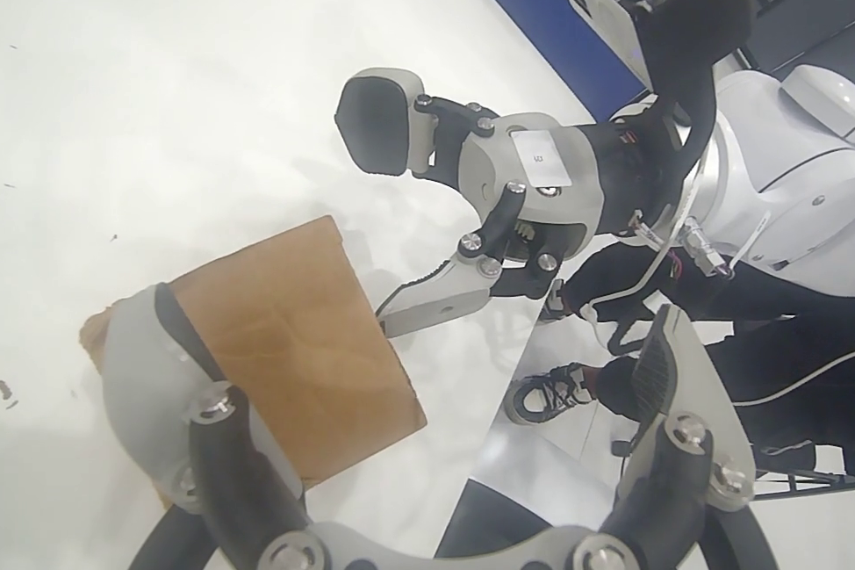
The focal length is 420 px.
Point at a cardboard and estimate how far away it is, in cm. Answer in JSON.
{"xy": [282, 314], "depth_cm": 13.4}
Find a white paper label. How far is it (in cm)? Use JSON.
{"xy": [540, 156], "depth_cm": 19.4}
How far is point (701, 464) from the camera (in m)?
0.076
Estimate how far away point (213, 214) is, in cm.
22.0
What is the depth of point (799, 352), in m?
0.629
